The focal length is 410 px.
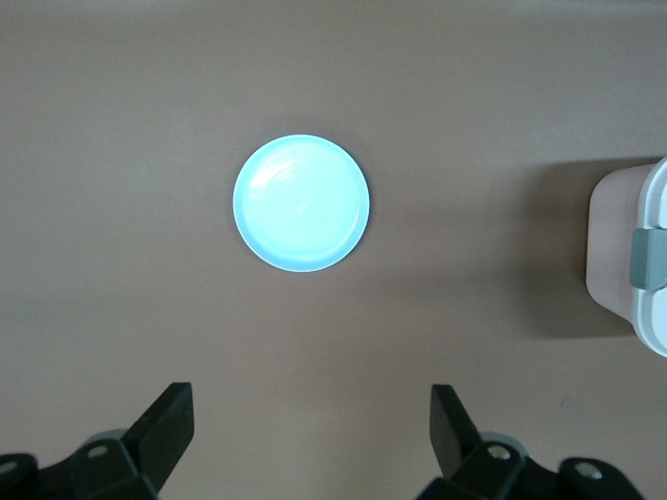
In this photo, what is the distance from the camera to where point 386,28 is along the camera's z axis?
530 millimetres

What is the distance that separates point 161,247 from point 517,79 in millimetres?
545

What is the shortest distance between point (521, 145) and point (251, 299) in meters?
0.437

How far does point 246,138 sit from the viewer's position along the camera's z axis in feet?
1.818

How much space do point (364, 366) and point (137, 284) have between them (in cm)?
35.6

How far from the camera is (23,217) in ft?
1.884

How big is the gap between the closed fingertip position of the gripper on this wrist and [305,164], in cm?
42.9

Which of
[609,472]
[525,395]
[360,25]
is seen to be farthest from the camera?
[525,395]

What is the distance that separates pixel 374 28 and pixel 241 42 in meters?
0.178

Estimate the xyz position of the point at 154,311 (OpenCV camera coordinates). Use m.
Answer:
(-0.269, 0.085, 0.595)

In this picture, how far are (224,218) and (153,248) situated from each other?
0.113 meters

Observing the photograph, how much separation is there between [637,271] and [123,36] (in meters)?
0.689

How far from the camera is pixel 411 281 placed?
583 millimetres

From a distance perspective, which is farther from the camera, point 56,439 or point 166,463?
point 56,439

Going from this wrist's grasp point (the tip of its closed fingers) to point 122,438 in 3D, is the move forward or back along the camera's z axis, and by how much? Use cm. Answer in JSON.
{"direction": "back", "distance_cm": 4.9}

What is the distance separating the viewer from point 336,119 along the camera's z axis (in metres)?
0.549

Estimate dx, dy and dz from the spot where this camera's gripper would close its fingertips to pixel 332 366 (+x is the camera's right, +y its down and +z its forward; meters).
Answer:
(0.005, 0.105, 0.441)

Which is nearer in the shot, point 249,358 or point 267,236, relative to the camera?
point 267,236

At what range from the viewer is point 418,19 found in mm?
527

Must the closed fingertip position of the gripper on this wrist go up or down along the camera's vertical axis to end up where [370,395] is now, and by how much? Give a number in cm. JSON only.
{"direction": "down", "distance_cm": 15.2}

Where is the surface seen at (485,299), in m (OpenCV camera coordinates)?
(0.216, 0.065, 0.586)

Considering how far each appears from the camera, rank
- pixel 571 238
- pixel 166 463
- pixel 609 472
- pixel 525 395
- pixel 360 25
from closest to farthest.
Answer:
pixel 609 472 < pixel 166 463 < pixel 360 25 < pixel 571 238 < pixel 525 395

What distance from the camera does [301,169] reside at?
0.552 m

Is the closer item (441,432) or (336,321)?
(441,432)

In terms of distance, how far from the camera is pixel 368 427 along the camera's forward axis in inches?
24.45

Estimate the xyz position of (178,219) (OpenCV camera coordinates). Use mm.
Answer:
(-225, -50, 573)

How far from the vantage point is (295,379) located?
0.610 meters
